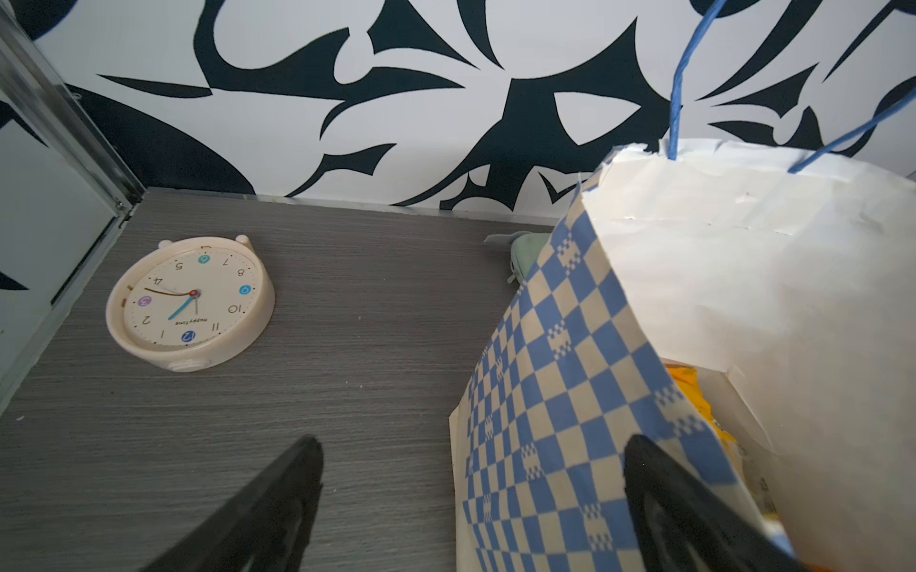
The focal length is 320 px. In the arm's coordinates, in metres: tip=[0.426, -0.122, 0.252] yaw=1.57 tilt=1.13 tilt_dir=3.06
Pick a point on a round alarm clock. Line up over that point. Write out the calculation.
Round alarm clock: at (189, 308)
Spot straight below the gripper: (419, 512)
Gap right in the image ≈ -0.233 m
Gap up in the image ≈ 0.148 m
Image right, in the arm's axes = (cos(yaw), sin(yaw)) = (cos(1.57), sin(1.57)) = (0.001, 1.000)
Image up, in the arm's axes = (-sin(yaw), cos(yaw)) = (-1.000, 0.001)
Move = gap right × image right + gap up × image up = -0.233 × (0.001, 1.000) + 0.148 × (-1.000, 0.001) = (-0.148, -0.233) m
Target = tip + move = (0.426, -0.122) + (-0.148, -0.233) = (0.278, -0.355) m
Distance to move = √((-0.148)² + (-0.233)²) = 0.276 m
Lined up already (within 0.02 m)? 0.276 ≥ 0.02, so no
